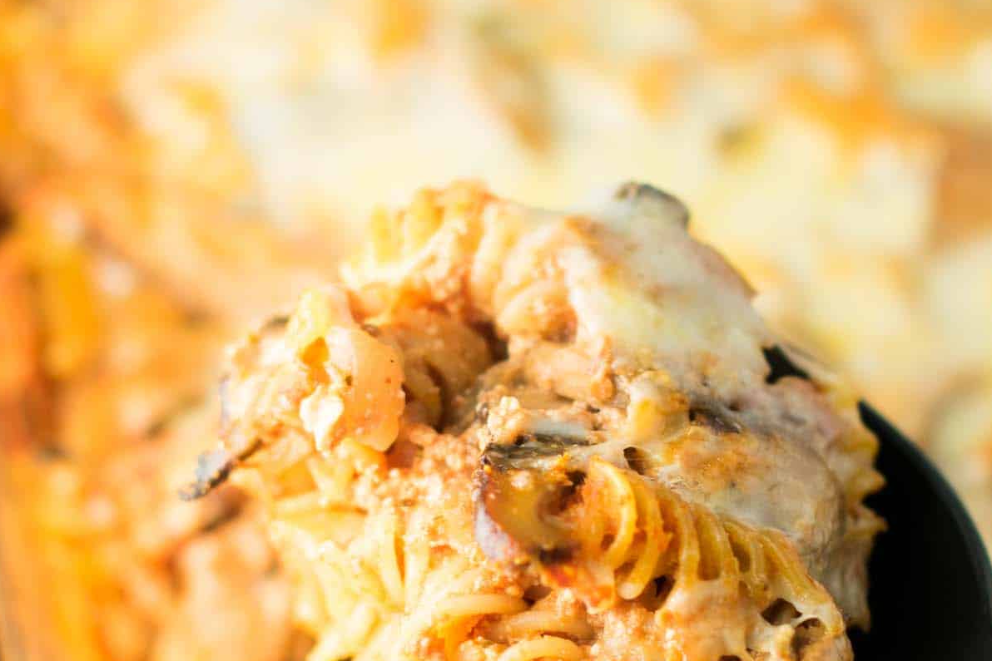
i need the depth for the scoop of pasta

~37.1 centimeters

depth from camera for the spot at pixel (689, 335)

~40.5 centimeters

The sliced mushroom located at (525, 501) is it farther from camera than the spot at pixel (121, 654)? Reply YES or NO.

NO

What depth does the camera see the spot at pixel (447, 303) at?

~41.3 centimeters

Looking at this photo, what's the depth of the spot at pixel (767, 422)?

~40.1 centimeters

